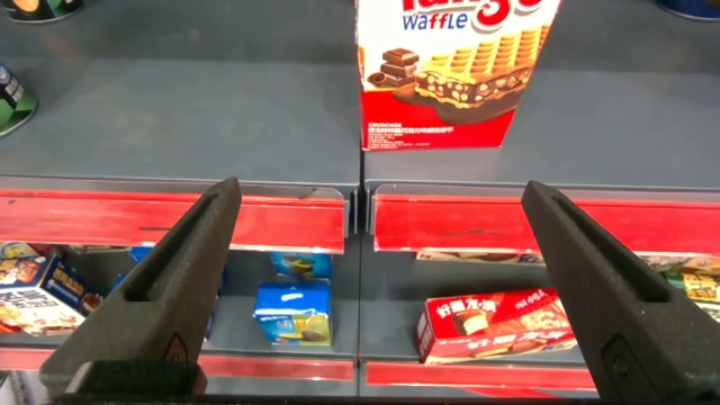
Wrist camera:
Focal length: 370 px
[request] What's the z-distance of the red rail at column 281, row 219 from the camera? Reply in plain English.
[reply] From the lens, the red rail at column 281, row 219 is about 237mm away.
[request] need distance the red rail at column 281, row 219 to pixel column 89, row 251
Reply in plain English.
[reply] Taking depth into account, the red rail at column 281, row 219 and pixel column 89, row 251 are 579mm apart.
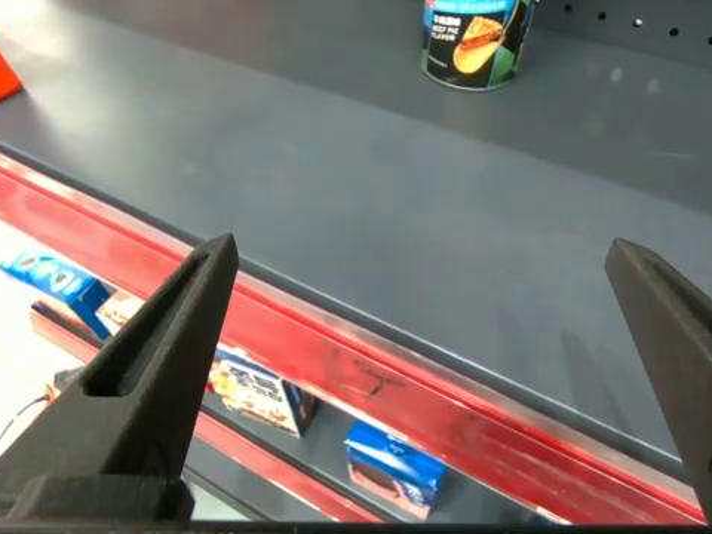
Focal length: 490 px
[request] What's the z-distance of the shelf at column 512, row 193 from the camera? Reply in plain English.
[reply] From the lens, the shelf at column 512, row 193 is about 279mm away.
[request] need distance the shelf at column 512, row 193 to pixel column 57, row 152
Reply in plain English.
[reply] Taking depth into account, the shelf at column 512, row 193 and pixel column 57, row 152 are 272mm apart.
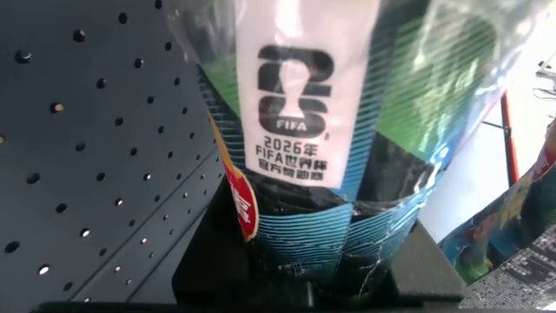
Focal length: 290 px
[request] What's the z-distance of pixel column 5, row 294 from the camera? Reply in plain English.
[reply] From the lens, pixel column 5, row 294 is about 139mm away.
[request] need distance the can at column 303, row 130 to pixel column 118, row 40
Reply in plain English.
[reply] Taking depth into account, the can at column 303, row 130 and pixel column 118, row 40 are 144mm apart.
